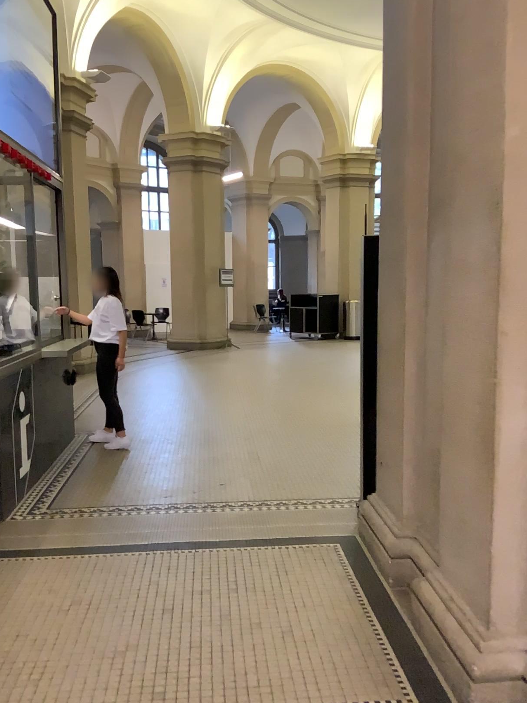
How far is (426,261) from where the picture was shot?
3357 mm

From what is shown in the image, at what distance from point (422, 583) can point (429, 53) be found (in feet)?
7.84

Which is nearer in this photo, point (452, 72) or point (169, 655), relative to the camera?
point (169, 655)

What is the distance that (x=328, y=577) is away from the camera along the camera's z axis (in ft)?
11.7

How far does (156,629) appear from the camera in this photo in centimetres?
302

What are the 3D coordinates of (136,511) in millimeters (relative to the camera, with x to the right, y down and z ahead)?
(-835, 1058, 4539)

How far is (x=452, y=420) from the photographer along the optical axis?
8.86 ft

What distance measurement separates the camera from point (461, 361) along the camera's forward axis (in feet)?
8.59

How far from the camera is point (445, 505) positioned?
2796 millimetres

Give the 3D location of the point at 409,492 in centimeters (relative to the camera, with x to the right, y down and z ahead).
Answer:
(76, 73, 358)

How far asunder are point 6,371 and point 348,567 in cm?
250

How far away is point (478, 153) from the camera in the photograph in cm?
245

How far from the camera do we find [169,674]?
2663 millimetres

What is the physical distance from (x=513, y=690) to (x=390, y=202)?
2.35 m

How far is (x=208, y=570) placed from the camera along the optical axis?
3.65 metres

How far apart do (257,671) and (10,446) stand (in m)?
2.55

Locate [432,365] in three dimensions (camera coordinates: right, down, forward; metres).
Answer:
(0.81, 0.07, 3.29)

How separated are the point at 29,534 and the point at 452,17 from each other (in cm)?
354

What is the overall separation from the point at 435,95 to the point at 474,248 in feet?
3.60
